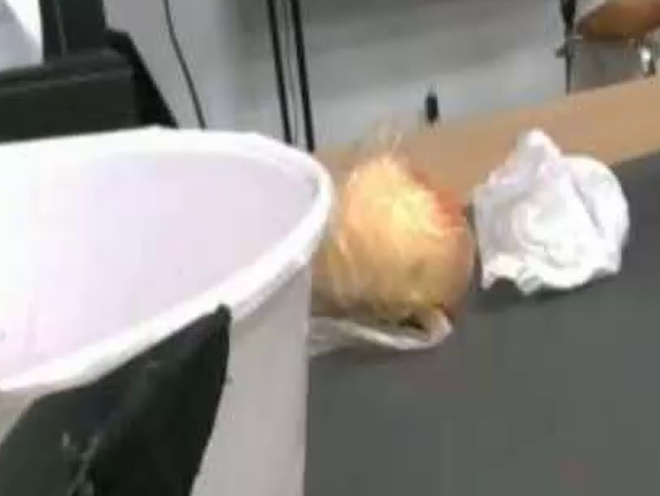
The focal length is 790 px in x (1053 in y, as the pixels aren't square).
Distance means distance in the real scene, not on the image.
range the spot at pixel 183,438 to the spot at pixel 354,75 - 299.5 cm
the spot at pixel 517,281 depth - 39.6 cm
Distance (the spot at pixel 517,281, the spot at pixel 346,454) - 13.7 cm
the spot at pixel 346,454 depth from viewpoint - 30.5 cm
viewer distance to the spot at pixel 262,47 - 294.8 cm
